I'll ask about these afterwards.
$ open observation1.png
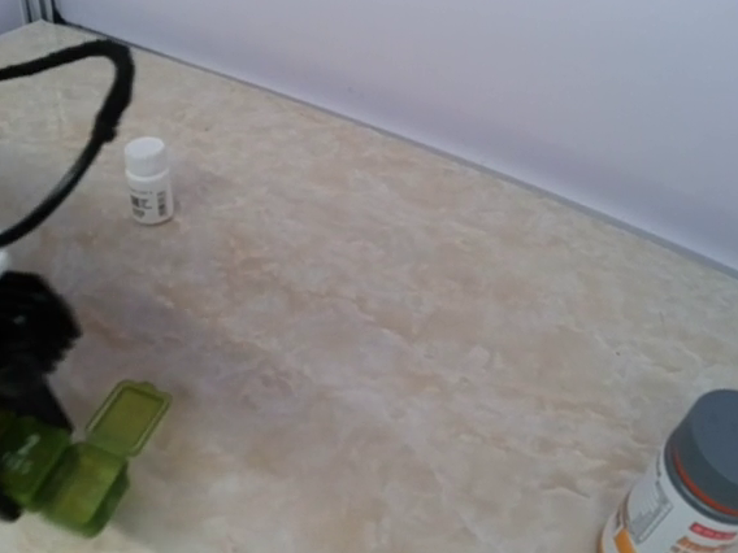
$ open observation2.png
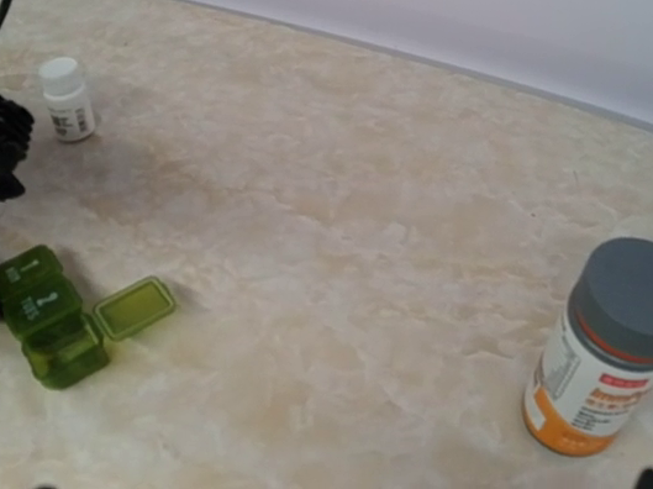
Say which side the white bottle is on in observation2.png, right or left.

Left

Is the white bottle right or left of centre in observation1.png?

Left

